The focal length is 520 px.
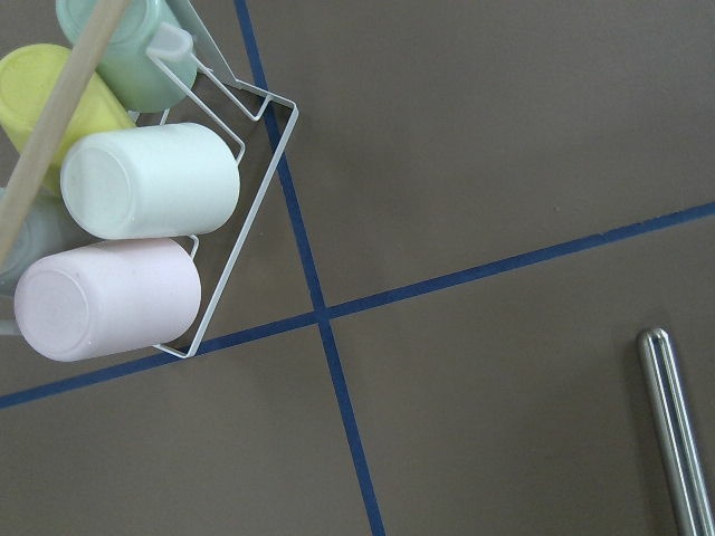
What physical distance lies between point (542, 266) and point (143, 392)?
13.35 inches

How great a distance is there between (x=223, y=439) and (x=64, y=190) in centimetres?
22.9

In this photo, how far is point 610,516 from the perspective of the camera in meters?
0.40

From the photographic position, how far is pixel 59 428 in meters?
0.42

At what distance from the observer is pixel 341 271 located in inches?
16.77

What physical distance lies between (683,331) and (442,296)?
0.19 meters

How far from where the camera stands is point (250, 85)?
1.425 feet

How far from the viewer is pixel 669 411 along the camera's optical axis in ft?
1.26

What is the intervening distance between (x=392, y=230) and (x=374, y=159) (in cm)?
6.2

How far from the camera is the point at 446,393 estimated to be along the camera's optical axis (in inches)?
16.19

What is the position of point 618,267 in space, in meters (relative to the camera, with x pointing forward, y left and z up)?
(0.413, -0.207, 0.003)

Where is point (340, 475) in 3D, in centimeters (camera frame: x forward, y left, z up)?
(41.0, 1.4, -16.1)

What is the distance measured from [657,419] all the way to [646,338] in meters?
0.06

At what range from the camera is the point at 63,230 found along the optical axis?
0.30 m

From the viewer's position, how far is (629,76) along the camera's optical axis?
428mm

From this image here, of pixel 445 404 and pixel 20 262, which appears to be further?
pixel 445 404

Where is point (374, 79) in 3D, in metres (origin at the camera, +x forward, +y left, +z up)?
(0.440, -0.014, 0.162)

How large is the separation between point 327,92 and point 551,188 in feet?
0.66

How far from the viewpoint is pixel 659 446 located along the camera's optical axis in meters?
0.39

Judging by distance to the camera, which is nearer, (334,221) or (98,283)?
(98,283)

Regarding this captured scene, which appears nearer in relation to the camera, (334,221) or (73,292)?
(73,292)
